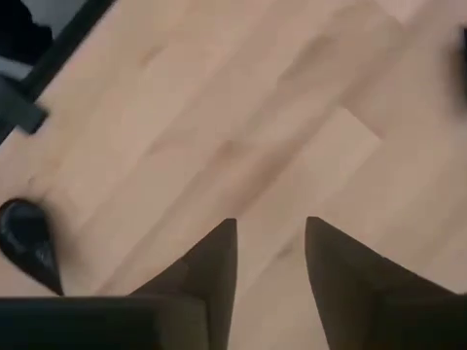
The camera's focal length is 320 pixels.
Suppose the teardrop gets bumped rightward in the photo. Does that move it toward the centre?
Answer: yes
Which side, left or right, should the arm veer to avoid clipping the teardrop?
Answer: right
